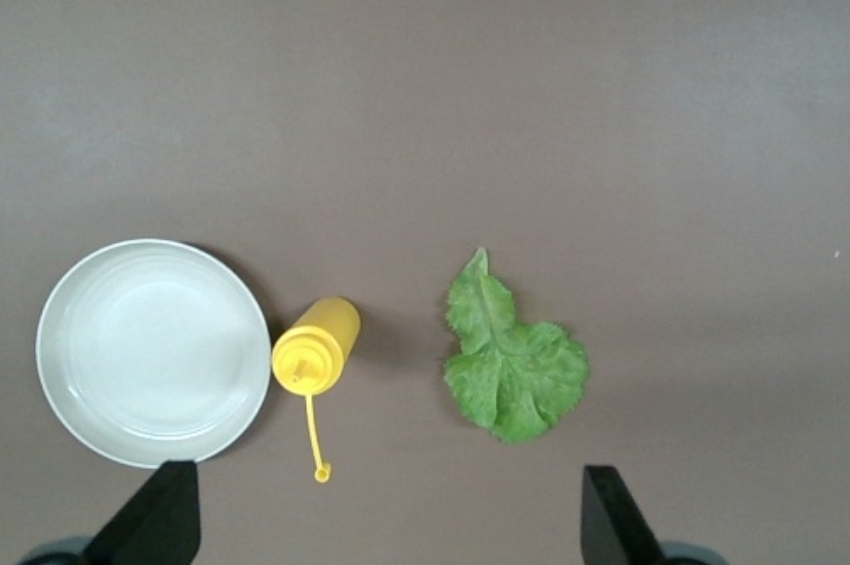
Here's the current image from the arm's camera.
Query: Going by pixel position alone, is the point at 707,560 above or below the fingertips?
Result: below
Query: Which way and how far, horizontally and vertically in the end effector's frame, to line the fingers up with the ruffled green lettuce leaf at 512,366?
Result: right 7.8 cm and down 9.4 cm
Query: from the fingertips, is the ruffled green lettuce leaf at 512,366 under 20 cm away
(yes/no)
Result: no
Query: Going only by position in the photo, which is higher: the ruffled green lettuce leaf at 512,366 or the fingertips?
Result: the ruffled green lettuce leaf at 512,366
